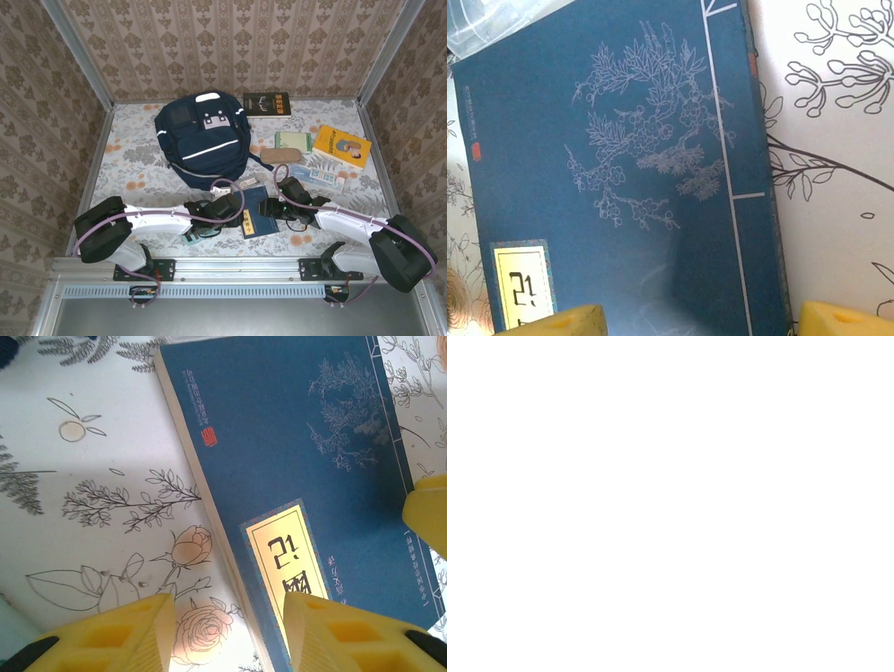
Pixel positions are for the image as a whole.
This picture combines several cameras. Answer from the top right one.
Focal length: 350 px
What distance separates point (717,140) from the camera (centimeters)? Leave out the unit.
9.4
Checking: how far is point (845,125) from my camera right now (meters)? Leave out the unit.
0.085
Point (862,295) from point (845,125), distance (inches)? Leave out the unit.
1.7
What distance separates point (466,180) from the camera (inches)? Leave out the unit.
7.0
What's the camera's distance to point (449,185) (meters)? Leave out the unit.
0.187
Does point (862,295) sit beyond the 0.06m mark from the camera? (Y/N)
Y
